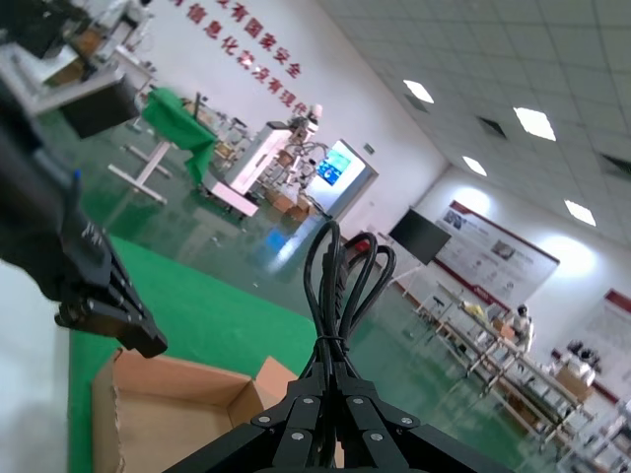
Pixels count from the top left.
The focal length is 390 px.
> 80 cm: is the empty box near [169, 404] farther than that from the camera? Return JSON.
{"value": false}
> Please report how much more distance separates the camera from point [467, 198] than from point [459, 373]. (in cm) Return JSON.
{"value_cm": 275}
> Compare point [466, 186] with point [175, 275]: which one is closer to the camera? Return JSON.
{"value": "point [175, 275]"}
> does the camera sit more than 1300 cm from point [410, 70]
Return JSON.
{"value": false}
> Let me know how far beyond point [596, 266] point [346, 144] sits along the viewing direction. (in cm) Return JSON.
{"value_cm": 186}
